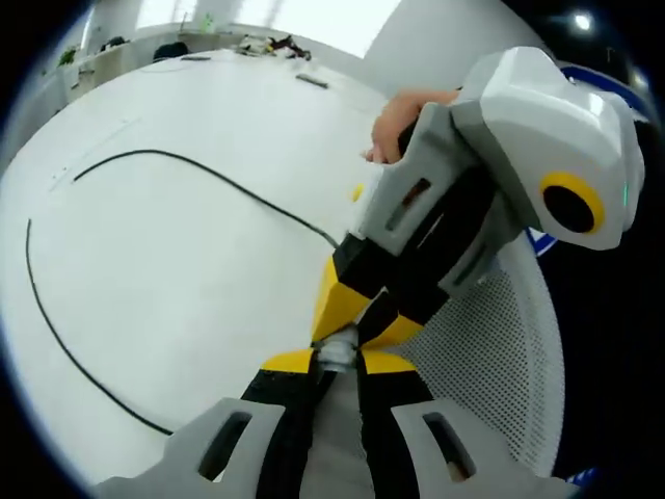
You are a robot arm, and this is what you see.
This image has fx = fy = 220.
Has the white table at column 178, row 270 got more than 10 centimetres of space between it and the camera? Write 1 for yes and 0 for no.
1

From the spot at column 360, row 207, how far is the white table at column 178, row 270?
23.2 centimetres

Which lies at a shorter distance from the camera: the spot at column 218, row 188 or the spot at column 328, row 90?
The spot at column 218, row 188

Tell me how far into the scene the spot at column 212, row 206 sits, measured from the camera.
27.4 centimetres

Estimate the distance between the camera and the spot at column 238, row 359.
19.4 centimetres

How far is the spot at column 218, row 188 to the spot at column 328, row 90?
85.0 centimetres

